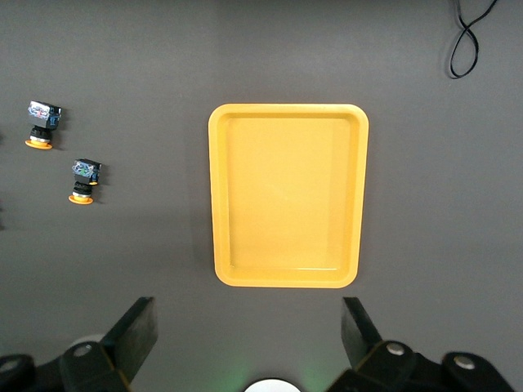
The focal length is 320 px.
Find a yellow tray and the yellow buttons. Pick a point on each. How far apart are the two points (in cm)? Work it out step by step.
Yellow tray: at (286, 196), depth ≈ 58.0 cm
Yellow buttons: at (41, 124), depth ≈ 54.4 cm
Offset across the image ≈ 44.5 cm
Depth offset = 58.0 - 54.4 = 3.6 cm
Total distance = √(offset across the image² + depth offset²) = √(44.5² + 3.6²) = 44.6 cm
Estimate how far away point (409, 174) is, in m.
0.559
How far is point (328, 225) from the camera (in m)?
0.590
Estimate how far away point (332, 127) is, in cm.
54.5
